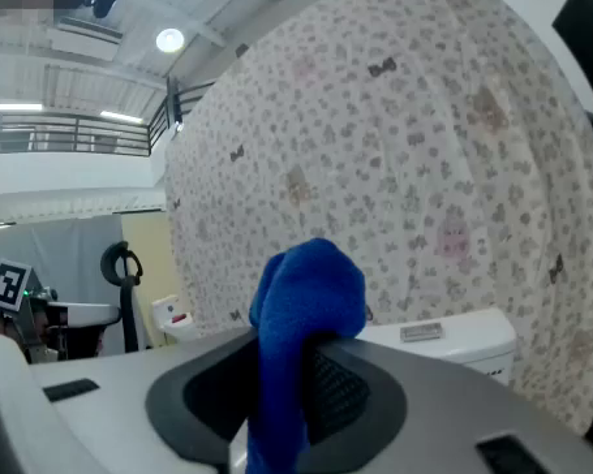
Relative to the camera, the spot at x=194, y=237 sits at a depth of 988 millimetres.
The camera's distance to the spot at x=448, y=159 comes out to 428 millimetres.
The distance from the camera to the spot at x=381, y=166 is 510 millimetres.
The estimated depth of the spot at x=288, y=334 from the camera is 90 millimetres.
